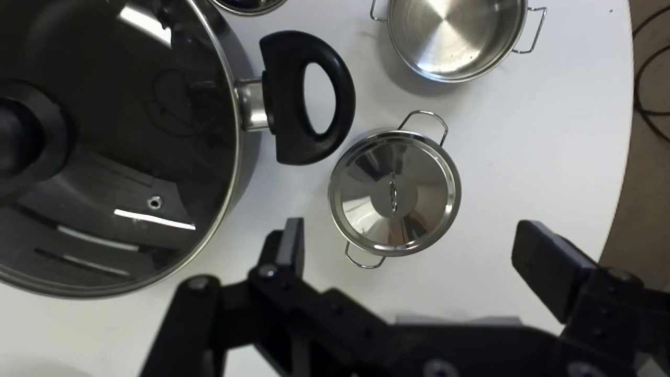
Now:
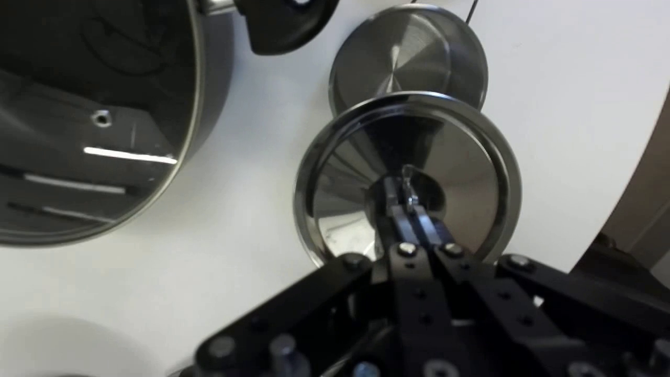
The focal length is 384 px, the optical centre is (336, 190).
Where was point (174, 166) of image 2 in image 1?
[202, 241]
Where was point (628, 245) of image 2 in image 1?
hidden
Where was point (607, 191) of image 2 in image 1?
hidden
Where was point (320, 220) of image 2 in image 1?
hidden
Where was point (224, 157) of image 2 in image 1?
[238, 229]
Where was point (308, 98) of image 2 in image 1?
[315, 187]
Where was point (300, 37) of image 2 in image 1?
[315, 156]
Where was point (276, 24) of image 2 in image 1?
[298, 145]
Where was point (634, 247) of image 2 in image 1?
hidden
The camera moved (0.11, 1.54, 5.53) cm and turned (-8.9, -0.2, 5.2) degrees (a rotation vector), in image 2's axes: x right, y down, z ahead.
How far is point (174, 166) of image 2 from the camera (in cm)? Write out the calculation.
Same point in image 1: (202, 241)
Lens distortion: small
Corrected for the turn = (202, 241) rotated by (8.9, 0.2, -5.2) degrees = (207, 193)
Disparity in x = 207 - 174 = 33 px
Pixels from centre = 207 - 336 = -129 px
Depth = (focal length * move right - pixels from centre * move ahead) / disparity = (384 * 0.11 - (-129) * 5.53) / 33 = (42.24 - (-713.37)) / 33 = 755.61 / 33 = 22.9 cm
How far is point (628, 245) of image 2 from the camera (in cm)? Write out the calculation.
Same point in image 1: hidden, so can't triangulate
Estimated depth ~ 121.3 cm
